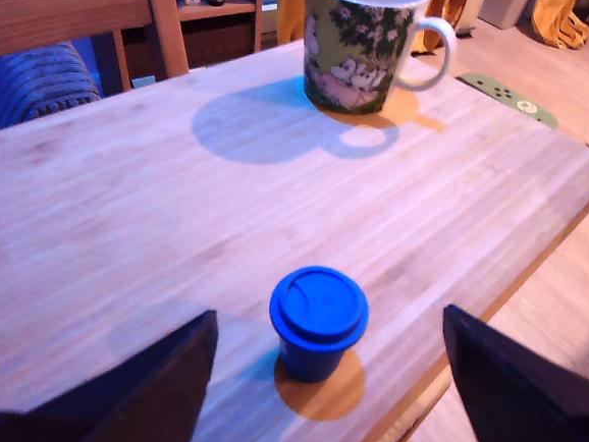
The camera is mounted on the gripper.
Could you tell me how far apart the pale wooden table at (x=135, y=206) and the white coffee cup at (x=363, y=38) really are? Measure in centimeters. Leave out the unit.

17.4

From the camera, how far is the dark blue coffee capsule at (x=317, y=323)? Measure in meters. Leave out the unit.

0.161

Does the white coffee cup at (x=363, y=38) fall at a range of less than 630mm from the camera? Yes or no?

yes

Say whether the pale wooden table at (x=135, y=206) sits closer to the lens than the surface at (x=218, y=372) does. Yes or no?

no

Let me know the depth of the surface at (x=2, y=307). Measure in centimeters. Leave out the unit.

20.5

